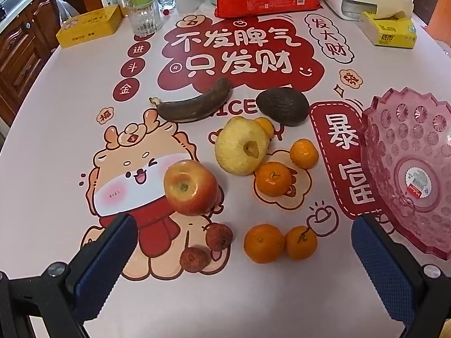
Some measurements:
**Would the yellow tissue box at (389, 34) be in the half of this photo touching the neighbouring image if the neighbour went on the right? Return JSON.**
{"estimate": "yes"}

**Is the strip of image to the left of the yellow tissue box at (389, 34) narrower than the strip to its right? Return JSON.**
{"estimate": "no"}

